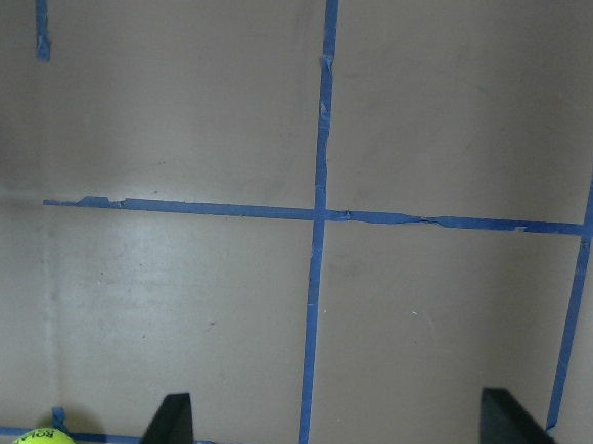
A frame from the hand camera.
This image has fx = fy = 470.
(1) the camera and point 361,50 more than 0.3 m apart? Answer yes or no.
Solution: yes
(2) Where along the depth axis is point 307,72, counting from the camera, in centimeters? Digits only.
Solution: 40.0
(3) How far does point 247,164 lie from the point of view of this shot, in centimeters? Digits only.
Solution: 41.6
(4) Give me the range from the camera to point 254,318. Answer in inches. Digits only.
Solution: 17.4
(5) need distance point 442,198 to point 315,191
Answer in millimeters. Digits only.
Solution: 112
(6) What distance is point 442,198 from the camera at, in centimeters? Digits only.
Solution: 41.4
